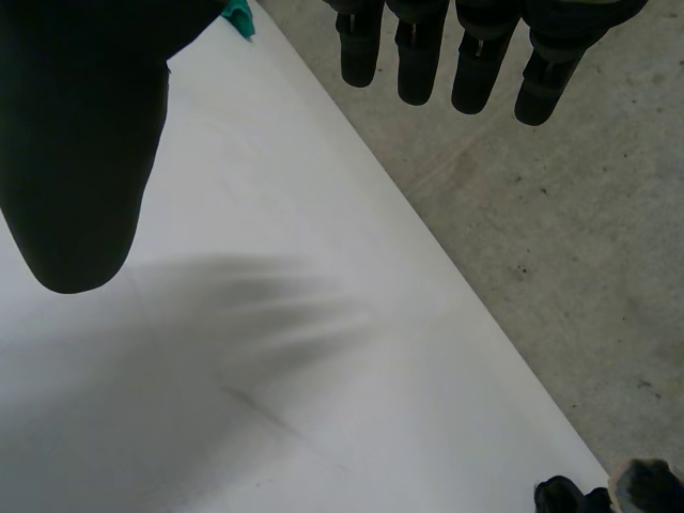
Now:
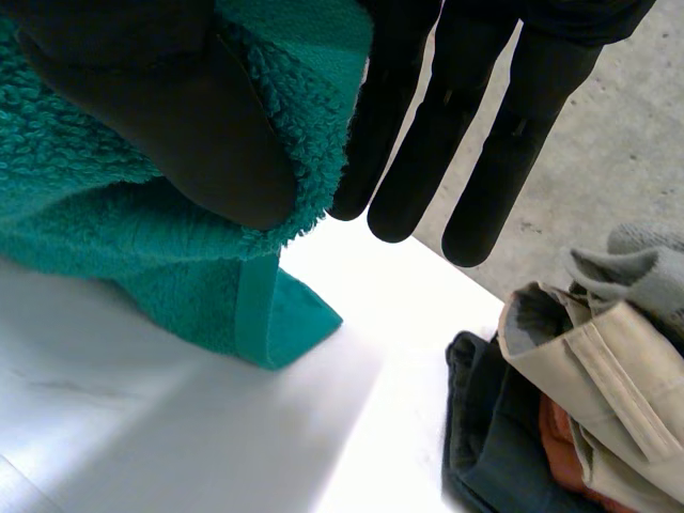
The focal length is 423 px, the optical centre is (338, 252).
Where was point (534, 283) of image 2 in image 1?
[663, 463]
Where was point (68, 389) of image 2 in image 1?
[245, 401]
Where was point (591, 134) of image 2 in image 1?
out of view
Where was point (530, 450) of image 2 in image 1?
out of view
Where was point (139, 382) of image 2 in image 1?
[292, 415]
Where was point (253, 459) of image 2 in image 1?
out of view
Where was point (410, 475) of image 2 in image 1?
out of view
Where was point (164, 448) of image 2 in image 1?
[301, 486]
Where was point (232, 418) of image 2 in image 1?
[353, 480]
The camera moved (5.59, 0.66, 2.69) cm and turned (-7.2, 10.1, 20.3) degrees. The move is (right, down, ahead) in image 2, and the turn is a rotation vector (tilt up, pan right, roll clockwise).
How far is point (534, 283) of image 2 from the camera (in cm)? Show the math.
Same point in image 1: (663, 463)
Lens distortion: small
Without the rotation = (663, 463) rotated by (7.2, -10.1, -20.3) degrees = (585, 288)
Shift in x = 585 - 534 = 51 px
Pixels from centre = 585 - 338 = 247 px
Depth = (focal length × move right - pixels from centre × move ahead) / shift = (423 × 5.59 - 247 × 2.69) / 51 = (2364.57 - 664.43) / 51 = 1700.14 / 51 = 33.3 cm
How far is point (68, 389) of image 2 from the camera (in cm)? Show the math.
Same point in image 1: (245, 401)
Lens distortion: small
Without the rotation = (245, 401) rotated by (7.2, -10.1, -20.3) degrees = (220, 385)
Shift in x = 220 - 68 = 152 px
Pixels from centre = 220 - 338 = -118 px
Depth = (focal length × move right - pixels from centre × move ahead) / shift = (423 × 5.59 - (-118) × 2.69) / 152 = (2364.57 - (-317.42)) / 152 = 2681.99 / 152 = 17.6 cm
